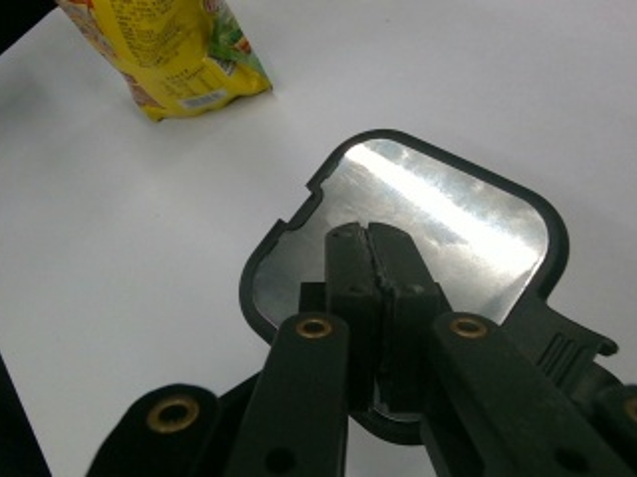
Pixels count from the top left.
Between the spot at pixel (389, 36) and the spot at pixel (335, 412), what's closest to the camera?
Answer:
spot at pixel (335, 412)
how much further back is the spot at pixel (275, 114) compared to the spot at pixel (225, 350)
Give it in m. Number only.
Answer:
0.05
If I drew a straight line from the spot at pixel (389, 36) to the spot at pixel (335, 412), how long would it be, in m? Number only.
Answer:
0.27
